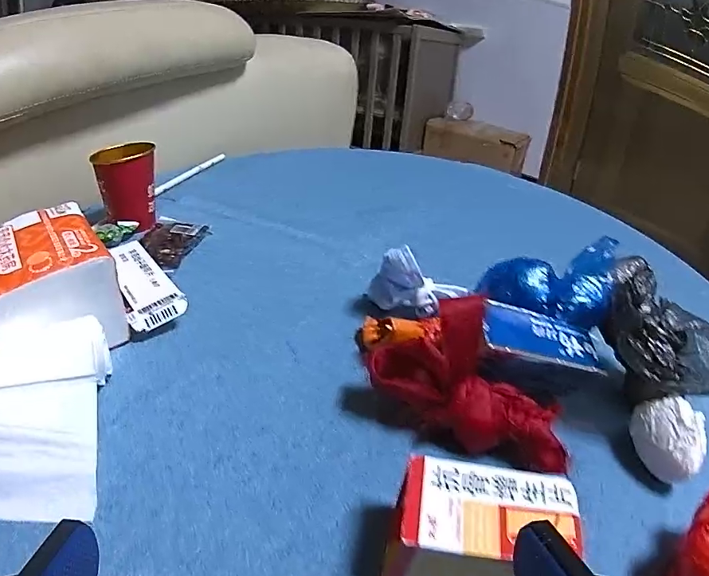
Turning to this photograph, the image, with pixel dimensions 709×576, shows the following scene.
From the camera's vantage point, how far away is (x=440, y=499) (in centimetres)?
18.1

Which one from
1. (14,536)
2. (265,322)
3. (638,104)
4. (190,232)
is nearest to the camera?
(14,536)

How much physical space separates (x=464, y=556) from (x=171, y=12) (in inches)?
25.93

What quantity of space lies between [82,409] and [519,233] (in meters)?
0.485

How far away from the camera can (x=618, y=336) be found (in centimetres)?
29.4

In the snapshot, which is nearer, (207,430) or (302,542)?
(302,542)

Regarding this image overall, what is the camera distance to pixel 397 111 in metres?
2.063

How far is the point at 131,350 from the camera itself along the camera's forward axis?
0.303m

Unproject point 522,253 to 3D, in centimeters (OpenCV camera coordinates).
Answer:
(17.9, -4.1, 50.3)

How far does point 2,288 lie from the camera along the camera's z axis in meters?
0.237

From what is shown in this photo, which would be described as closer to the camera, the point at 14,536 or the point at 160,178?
the point at 14,536

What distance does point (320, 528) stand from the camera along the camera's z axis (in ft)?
0.684

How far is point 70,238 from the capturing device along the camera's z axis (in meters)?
0.285

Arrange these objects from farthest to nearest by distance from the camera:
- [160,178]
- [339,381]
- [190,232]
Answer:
1. [160,178]
2. [190,232]
3. [339,381]

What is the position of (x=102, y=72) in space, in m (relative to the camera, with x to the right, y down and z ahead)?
(-0.266, -0.255, 0.456)

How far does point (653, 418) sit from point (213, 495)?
0.850ft

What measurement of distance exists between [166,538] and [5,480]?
9.5 cm

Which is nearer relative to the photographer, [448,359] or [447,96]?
[448,359]

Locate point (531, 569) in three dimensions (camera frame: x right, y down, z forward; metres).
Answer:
(0.042, 0.061, 0.092)

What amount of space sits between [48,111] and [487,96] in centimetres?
240.7

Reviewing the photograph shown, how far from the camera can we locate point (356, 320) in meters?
0.358

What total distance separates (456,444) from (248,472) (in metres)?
0.117

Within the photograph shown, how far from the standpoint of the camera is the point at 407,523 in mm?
169
